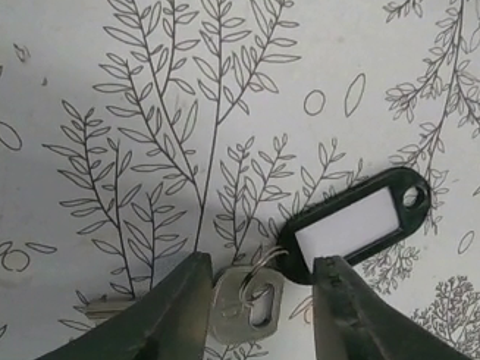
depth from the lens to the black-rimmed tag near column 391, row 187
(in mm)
159

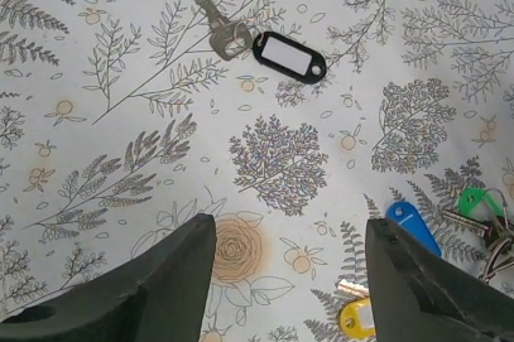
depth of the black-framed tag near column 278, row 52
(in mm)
306

